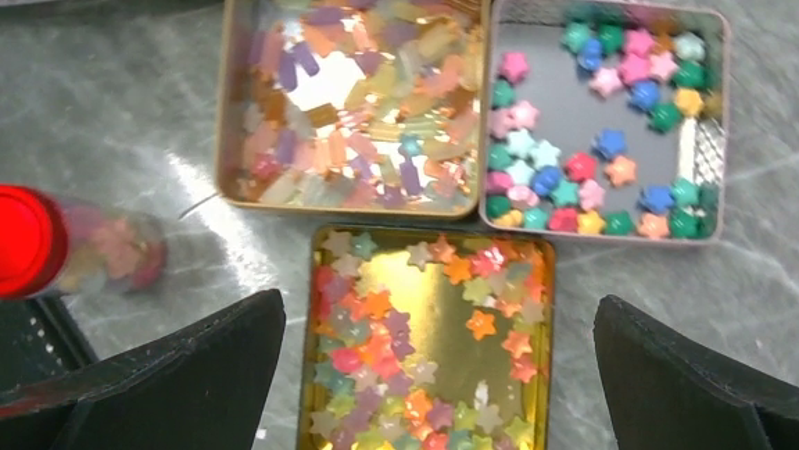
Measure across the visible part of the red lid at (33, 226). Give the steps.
Real span ≈ 5.6 cm
Edges: (33, 190), (33, 292)
Span in pixels = 292 - 190 = 102 px
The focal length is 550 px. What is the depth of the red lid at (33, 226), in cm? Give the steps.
Distance from the camera = focal length · real span / span in pixels = 550 · 5.6 / 102 = 30.2 cm
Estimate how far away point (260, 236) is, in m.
0.42
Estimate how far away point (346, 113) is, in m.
0.42
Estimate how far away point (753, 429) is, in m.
0.07
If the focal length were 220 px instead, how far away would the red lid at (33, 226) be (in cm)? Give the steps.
Distance from the camera = focal length · real span / span in pixels = 220 · 5.6 / 102 = 12.1 cm
